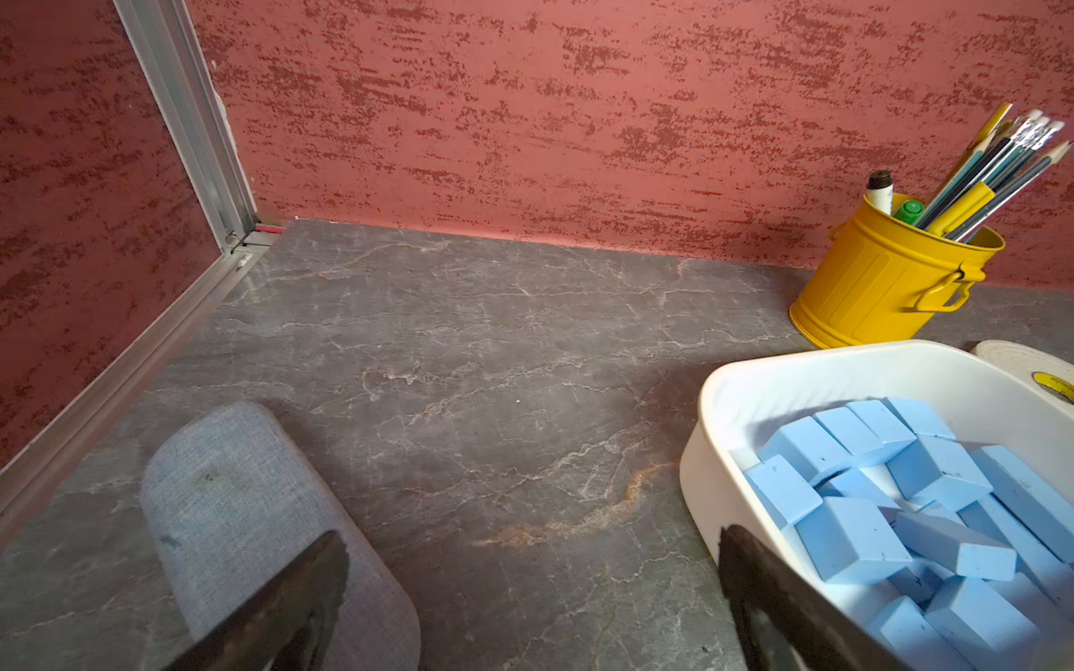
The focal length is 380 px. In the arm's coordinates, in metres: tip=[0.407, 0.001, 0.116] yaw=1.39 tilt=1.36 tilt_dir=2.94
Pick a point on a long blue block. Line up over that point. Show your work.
Long blue block: pixel (960, 548)
Spot straight below the gripper: (502, 660)
Offset right in the image ≈ 0.214 m
Offset up in the image ≈ 0.036 m
Image right, in the arm's axes = (cos(yaw), sin(yaw)) = (cos(1.39), sin(1.39)) = (0.180, 0.984)
Image up, in the arm's axes = (-sin(yaw), cos(yaw)) = (-0.984, 0.180)
Move = offset right × image right + offset up × image up = 0.214 × (0.180, 0.984) + 0.036 × (-0.984, 0.180) = (0.003, 0.217) m
New position = tip + move = (0.407, 0.001) + (0.003, 0.217) = (0.410, 0.218) m
Length of the move = √(0.003² + 0.217²) = 0.217 m
Lined up already (within 0.02 m)? 0.217 ≥ 0.02, so no
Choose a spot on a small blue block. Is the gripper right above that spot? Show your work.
Small blue block: pixel (934, 469)
Spot straight below the gripper: (502, 660)
Offset right in the image ≈ 0.258 m
Offset up in the image ≈ 0.087 m
Image right, in the arm's axes = (cos(yaw), sin(yaw)) = (cos(1.39), sin(1.39)) = (0.180, 0.984)
Image up, in the arm's axes = (-sin(yaw), cos(yaw)) = (-0.984, 0.180)
Move = offset right × image right + offset up × image up = 0.258 × (0.180, 0.984) + 0.087 × (-0.984, 0.180) = (-0.039, 0.270) m
New position = tip + move = (0.407, 0.001) + (-0.039, 0.270) = (0.368, 0.271) m
Length of the move = √((-0.039)² + 0.270²) = 0.273 m
Lined up (within 0.02 m)? 0.273 ≥ 0.02, so no
